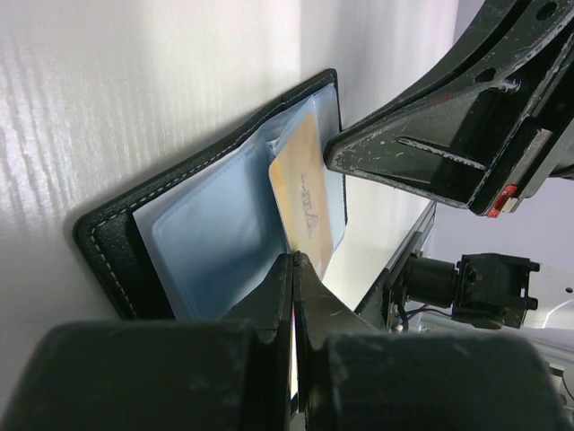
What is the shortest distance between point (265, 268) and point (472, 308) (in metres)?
0.36

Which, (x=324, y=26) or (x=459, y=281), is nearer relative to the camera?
(x=324, y=26)

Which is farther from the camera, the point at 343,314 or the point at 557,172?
the point at 557,172

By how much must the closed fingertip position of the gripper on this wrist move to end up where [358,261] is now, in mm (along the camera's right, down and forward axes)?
(58, 21, 159)

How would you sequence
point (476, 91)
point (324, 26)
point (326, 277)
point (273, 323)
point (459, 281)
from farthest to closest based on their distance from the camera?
1. point (459, 281)
2. point (326, 277)
3. point (324, 26)
4. point (476, 91)
5. point (273, 323)

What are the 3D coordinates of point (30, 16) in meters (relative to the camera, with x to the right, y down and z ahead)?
(-0.053, -0.040, 0.070)

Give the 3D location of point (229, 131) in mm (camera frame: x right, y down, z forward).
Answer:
(-23, -31, 129)

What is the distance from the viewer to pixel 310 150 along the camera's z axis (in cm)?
16.6

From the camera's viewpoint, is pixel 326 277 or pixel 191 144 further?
pixel 326 277

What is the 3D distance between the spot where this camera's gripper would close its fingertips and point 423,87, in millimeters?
109

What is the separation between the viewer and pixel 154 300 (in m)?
0.11

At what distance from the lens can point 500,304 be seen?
0.40 meters

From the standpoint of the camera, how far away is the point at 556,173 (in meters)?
0.20

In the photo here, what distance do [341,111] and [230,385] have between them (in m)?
0.21

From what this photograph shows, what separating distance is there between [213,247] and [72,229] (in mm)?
46

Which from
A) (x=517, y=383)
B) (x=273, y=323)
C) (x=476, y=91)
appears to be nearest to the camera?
(x=517, y=383)

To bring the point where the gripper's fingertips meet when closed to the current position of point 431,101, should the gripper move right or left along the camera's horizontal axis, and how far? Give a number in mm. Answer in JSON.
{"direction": "right", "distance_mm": 65}

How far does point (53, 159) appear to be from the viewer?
0.08m

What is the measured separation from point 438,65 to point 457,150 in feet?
0.15

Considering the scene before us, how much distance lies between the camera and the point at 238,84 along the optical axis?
130 millimetres

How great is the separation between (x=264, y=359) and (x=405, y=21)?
357mm

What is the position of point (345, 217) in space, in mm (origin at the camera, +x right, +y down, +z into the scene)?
(37, 1, 242)

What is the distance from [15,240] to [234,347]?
2.68 inches

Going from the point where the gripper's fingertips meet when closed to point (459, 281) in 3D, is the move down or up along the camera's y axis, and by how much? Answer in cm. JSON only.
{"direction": "down", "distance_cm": 6.4}

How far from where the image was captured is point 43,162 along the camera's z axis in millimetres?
77

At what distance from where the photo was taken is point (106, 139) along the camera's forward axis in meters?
0.09

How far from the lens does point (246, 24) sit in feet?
0.42
